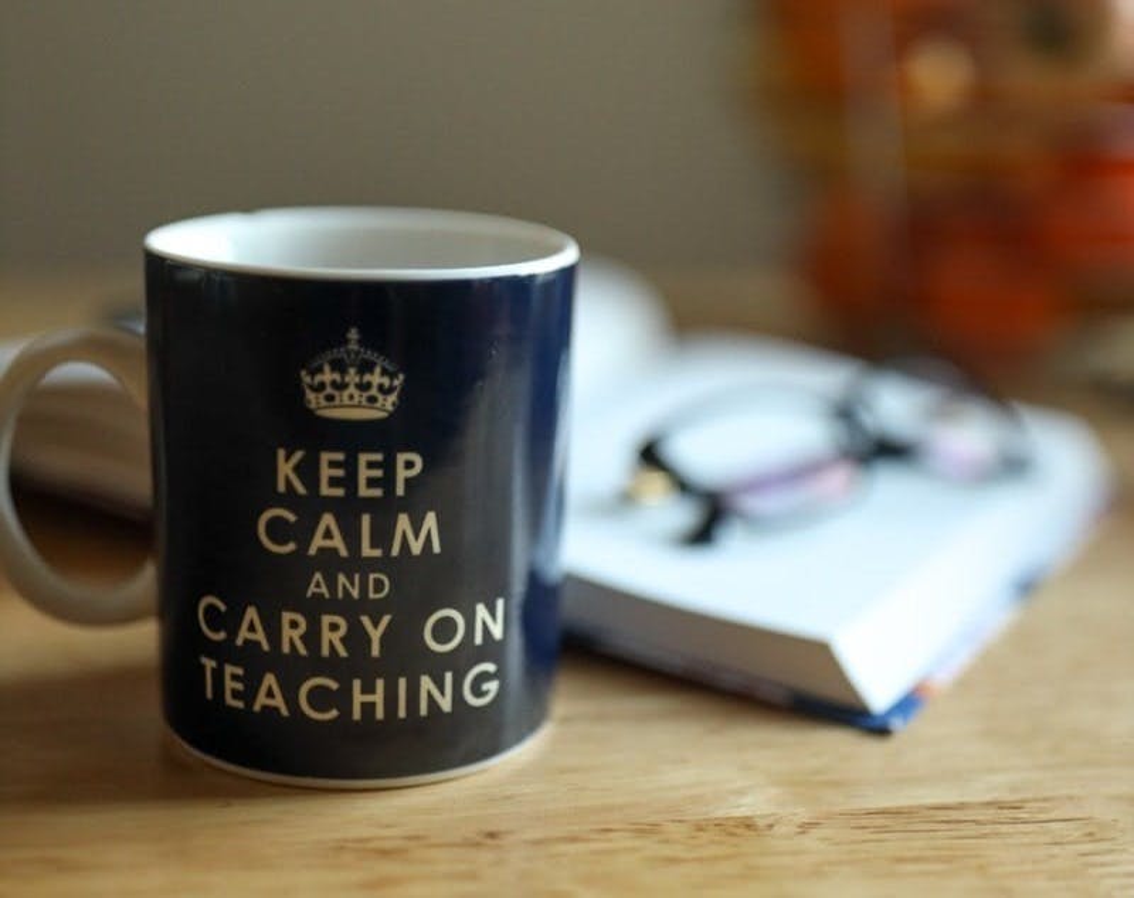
What depth would a depth sensor at the camera report for the white mug rim? Give it in inches. Leave out the unit. 20.0
What's the span of the mug base along its longest direction? Give it in inches. Leave out the unit. 3.0
length the white mug rim please
Give it in inches. Leave out the unit. 3.6
depth from camera for the mug base
Give it in inches. Leave out the unit. 18.1
